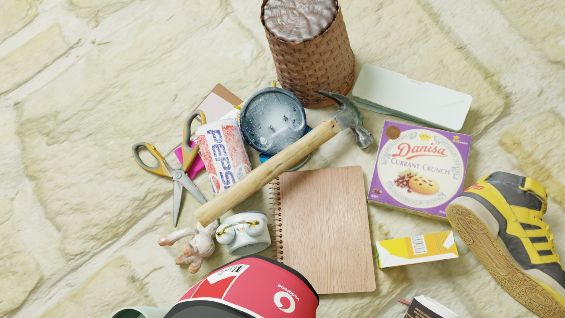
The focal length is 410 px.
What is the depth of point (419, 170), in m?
0.663
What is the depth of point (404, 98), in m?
0.681
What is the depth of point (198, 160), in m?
0.763
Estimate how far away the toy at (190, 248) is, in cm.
70.9
